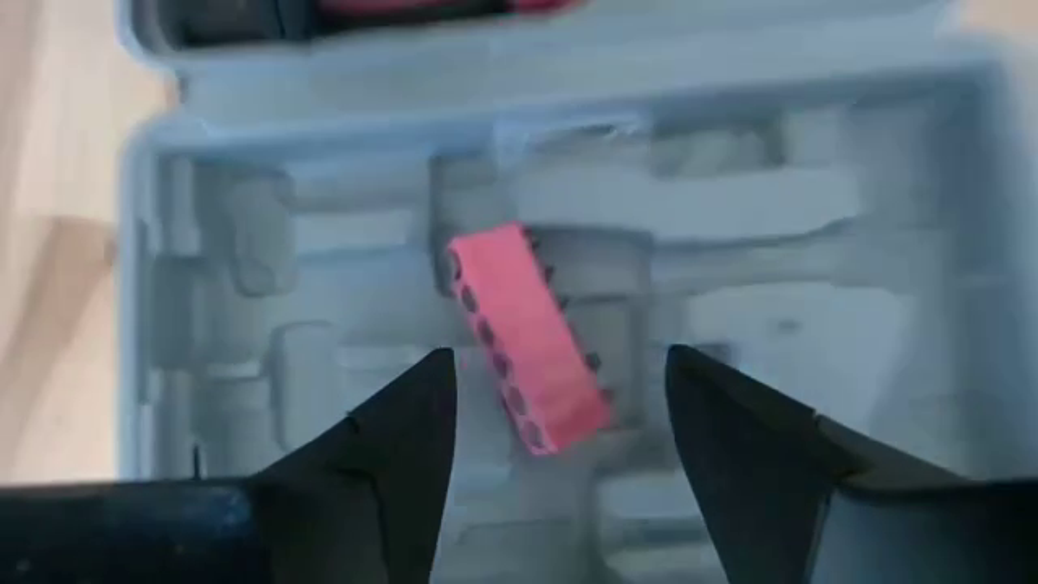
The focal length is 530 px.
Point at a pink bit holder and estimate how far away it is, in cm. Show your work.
Position in the image: (531, 338)
Endpoints: (479, 232), (575, 442)
Size in the image = √((575 - 479)² + (442 - 232)²) = 231 px
Physical size ≈ 4.8 cm
Distance = focal length · physical size / size in the image = 530 · 4.8 / 231 = 11.0 cm
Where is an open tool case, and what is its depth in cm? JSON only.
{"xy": [213, 309], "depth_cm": 12.6}
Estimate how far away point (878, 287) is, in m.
0.12
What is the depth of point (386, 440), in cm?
6.7
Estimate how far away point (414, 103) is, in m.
0.12
